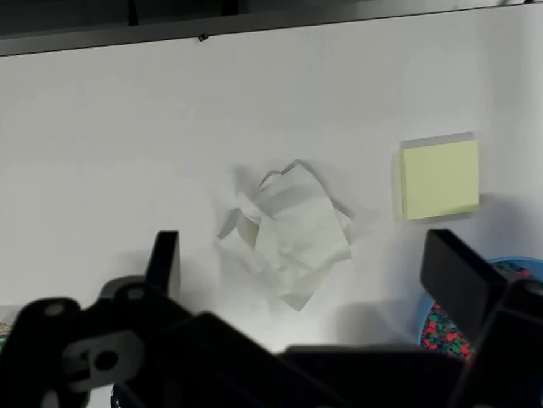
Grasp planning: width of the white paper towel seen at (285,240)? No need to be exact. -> 13 cm.
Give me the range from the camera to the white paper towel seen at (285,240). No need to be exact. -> 51 cm.
